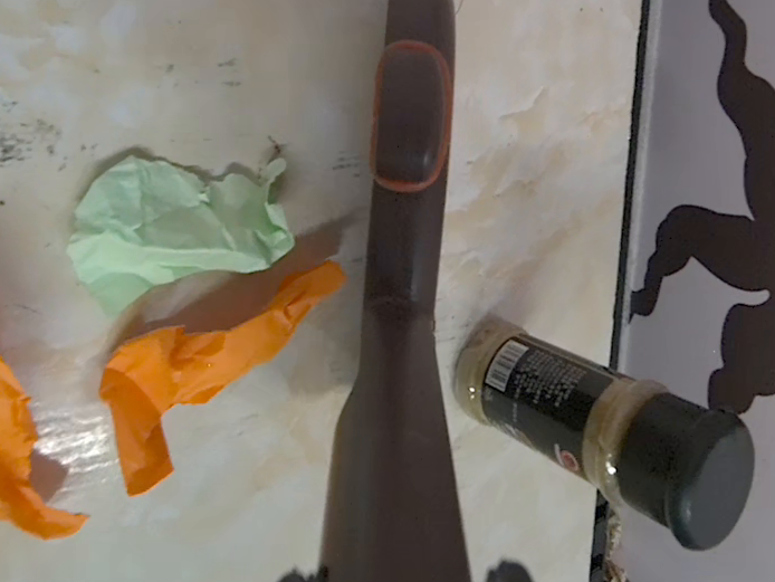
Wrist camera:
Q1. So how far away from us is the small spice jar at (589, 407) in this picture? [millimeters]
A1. 254 millimeters

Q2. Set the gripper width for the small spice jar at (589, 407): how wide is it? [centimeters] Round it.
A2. 4 centimeters

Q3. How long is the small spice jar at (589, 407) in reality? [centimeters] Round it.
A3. 11 centimeters

